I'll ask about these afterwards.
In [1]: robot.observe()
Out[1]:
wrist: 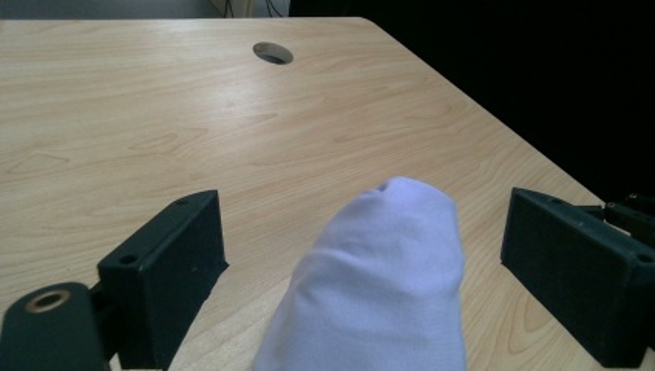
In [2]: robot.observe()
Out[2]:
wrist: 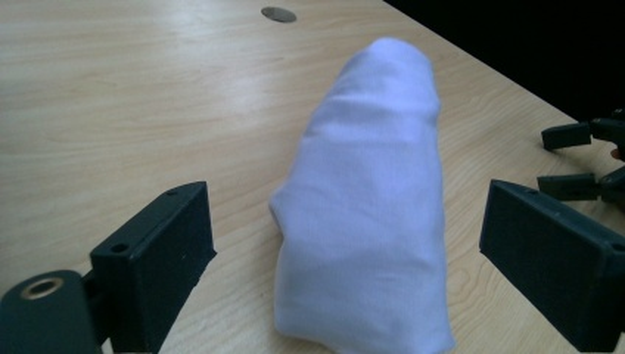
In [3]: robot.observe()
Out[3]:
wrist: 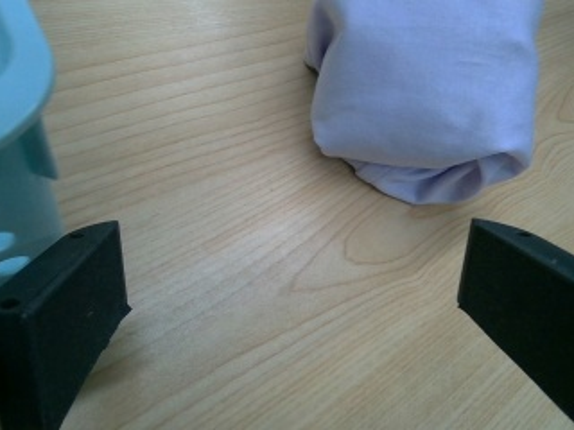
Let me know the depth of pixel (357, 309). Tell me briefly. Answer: Close to 0.148 meters.
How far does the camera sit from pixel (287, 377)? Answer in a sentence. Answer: I'd say 0.127 meters.
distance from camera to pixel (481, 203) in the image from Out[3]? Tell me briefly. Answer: 0.199 meters, roughly.
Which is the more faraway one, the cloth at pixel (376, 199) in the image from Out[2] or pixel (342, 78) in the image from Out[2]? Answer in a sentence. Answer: The farther one is pixel (342, 78) in the image from Out[2].
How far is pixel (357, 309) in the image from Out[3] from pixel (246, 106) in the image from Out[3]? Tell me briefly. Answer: Just about 0.104 meters.
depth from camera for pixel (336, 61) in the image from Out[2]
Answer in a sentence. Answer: I'd say 0.382 meters.
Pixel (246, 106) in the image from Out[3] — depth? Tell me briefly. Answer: Estimated at 0.183 meters.
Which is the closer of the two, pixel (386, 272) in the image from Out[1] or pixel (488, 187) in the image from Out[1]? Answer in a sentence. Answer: Pixel (386, 272) in the image from Out[1] sits closer.
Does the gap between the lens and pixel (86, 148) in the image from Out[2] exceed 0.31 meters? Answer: No.
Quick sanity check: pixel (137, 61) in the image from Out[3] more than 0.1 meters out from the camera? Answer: Yes.
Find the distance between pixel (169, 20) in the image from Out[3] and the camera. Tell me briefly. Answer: About 0.198 meters.
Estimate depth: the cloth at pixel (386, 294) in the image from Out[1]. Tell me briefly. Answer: Roughly 0.122 meters from the viewpoint.
